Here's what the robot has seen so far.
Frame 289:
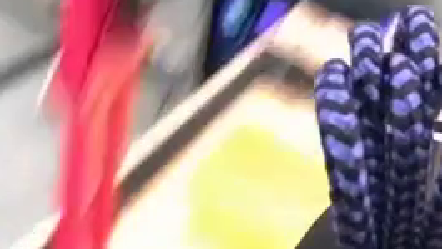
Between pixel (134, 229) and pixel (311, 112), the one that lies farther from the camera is pixel (311, 112).
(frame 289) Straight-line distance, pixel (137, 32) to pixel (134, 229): 0.32 m.
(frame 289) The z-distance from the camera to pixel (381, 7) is 1.21 m.
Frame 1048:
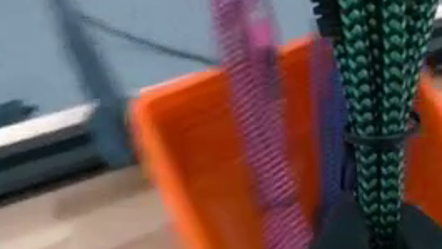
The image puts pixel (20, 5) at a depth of 1.45 m.
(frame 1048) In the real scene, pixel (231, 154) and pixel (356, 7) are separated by 0.18 m, point to point.
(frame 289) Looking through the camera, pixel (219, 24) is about 1.34 m away.
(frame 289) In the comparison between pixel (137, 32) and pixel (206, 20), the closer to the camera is pixel (137, 32).
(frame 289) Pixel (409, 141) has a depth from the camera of 0.06 m.
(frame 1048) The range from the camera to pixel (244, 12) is 0.19 m.
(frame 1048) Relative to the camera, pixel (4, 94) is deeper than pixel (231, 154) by 1.06 m.
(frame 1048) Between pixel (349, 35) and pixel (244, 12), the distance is 0.11 m.
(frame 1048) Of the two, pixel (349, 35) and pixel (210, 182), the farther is pixel (210, 182).
